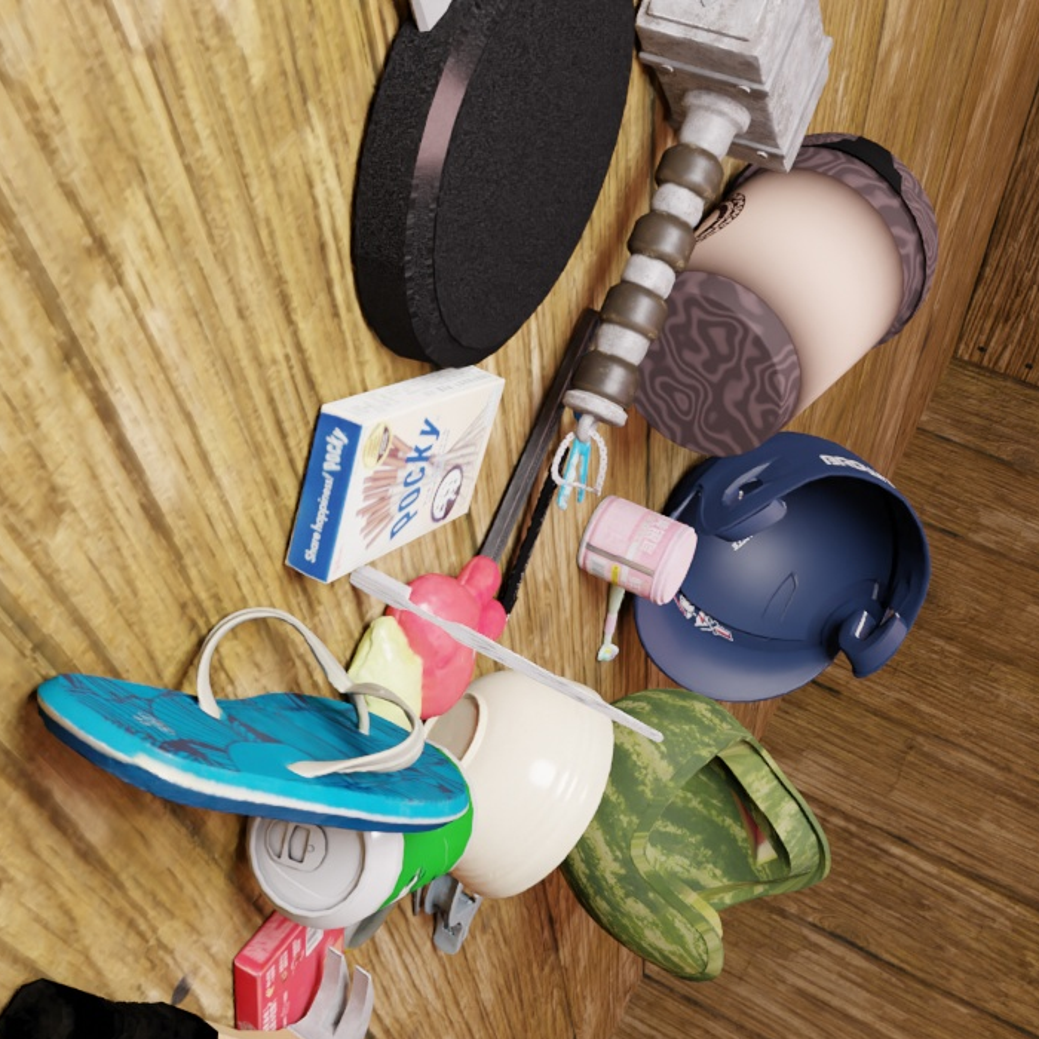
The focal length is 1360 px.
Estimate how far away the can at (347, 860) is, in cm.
75.5
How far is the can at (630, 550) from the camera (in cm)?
108.8
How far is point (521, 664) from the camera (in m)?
0.689
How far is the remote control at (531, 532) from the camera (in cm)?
92.0
